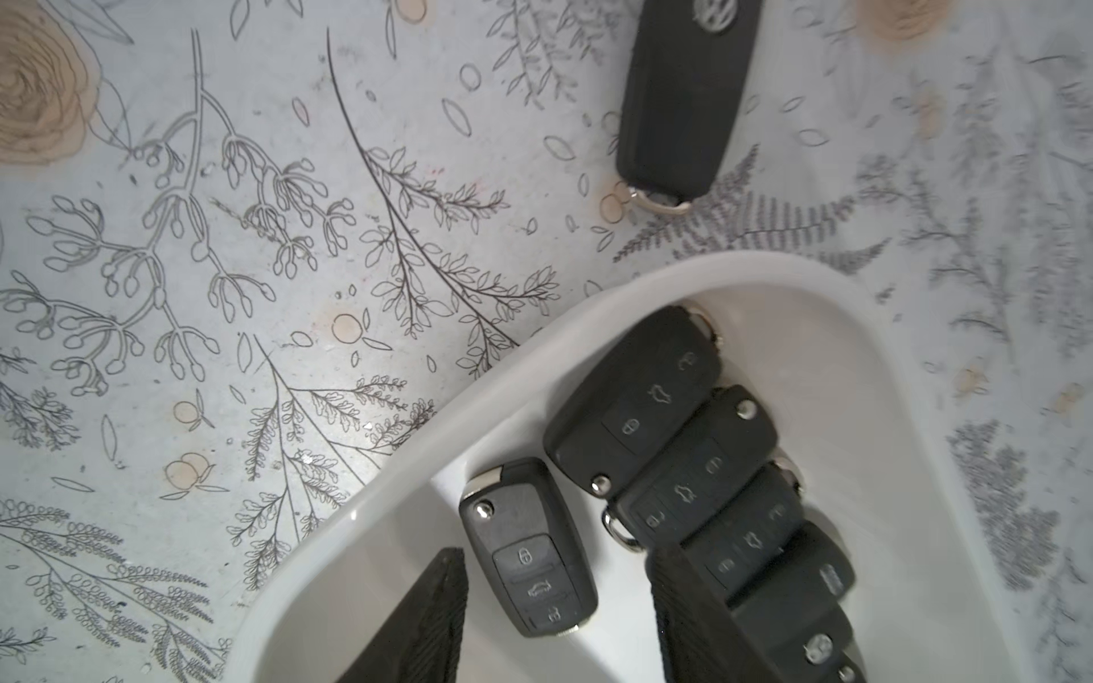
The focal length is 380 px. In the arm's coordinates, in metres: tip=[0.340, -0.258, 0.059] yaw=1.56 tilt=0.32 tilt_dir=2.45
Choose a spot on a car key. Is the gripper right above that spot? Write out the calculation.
Car key: at (528, 547)
Going straight down, the gripper lands at: (532, 483)
Error right in the picture: about -0.003 m
Error up in the picture: about -0.021 m
Picture right, in the arm's axes = (cos(yaw), sin(yaw)) = (cos(1.56), sin(1.56)) = (0.011, 1.000)
Picture up, in the arm's axes = (-sin(yaw), cos(yaw)) = (-1.000, 0.011)
Move = error right * picture right + error up * picture up = -0.003 * (0.011, 1.000) + (-0.021) * (-1.000, 0.011) = (0.021, -0.003) m
New position = tip + move = (0.340, -0.258) + (0.021, -0.003) = (0.361, -0.261) m
Length of the move = sqrt(0.021^2 + (-0.003)^2) = 0.021 m
Lined up (within 0.02 m)? 0.021 >= 0.02, so no
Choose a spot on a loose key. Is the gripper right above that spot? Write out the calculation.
Loose key: at (686, 94)
Going straight down, the gripper lands at: (532, 483)
Error right in the picture: about 0.046 m
Error up in the picture: about 0.112 m
Picture right, in the arm's axes = (cos(yaw), sin(yaw)) = (cos(1.56), sin(1.56)) = (0.011, 1.000)
Picture up, in the arm's axes = (-sin(yaw), cos(yaw)) = (-1.000, 0.011)
Move = error right * picture right + error up * picture up = 0.046 * (0.011, 1.000) + 0.112 * (-1.000, 0.011) = (-0.111, 0.047) m
New position = tip + move = (0.340, -0.258) + (-0.111, 0.047) = (0.229, -0.211) m
Length of the move = sqrt((-0.111)^2 + 0.047^2) = 0.121 m
Lined up (within 0.02 m)? 0.121 >= 0.02, so no
